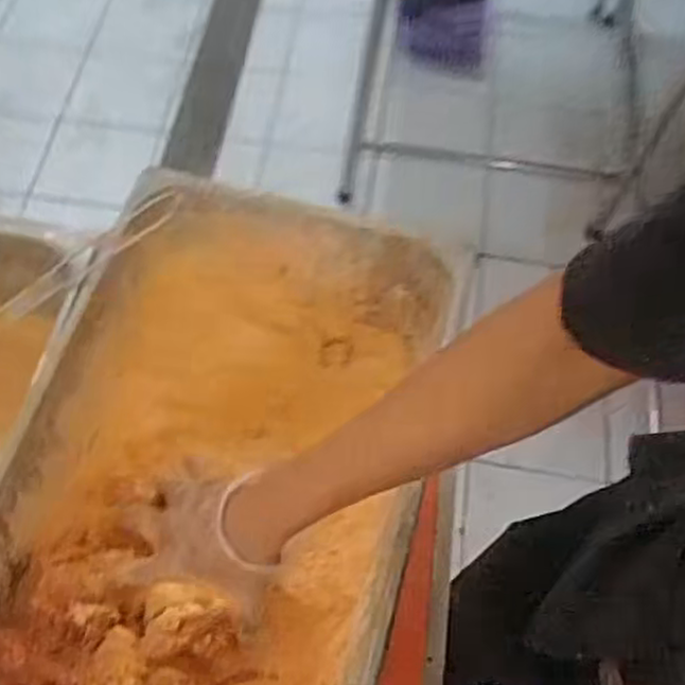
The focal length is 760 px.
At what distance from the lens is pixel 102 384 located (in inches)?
29.45

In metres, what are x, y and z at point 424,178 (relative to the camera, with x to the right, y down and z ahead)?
(0.177, -0.375, 2.046)

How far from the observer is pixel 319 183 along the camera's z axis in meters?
2.208

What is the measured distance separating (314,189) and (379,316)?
1.436 metres

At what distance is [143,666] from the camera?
545mm

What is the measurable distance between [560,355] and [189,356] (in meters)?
0.421

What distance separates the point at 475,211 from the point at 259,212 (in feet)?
4.565

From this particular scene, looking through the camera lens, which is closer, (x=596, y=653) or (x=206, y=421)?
(x=596, y=653)

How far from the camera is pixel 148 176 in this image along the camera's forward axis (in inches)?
28.62

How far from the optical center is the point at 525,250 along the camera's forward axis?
83.97 inches

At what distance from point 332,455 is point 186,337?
320 millimetres

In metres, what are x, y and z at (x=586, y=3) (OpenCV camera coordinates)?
(0.683, -0.959, 2.689)

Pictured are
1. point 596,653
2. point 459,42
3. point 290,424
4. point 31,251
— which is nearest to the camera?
point 596,653

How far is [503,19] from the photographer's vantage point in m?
2.708

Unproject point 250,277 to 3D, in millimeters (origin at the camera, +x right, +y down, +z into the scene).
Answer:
(-98, -61, 791)

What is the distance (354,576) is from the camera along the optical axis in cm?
64.8

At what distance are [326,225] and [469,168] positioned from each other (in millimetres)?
1326

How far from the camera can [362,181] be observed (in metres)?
2.143

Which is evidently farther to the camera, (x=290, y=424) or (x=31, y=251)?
(x=290, y=424)

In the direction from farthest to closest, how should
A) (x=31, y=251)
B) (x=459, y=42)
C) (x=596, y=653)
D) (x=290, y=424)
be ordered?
1. (x=459, y=42)
2. (x=290, y=424)
3. (x=31, y=251)
4. (x=596, y=653)

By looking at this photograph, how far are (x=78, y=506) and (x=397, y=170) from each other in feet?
4.902

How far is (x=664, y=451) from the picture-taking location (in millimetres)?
610

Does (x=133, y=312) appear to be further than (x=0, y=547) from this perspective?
Yes
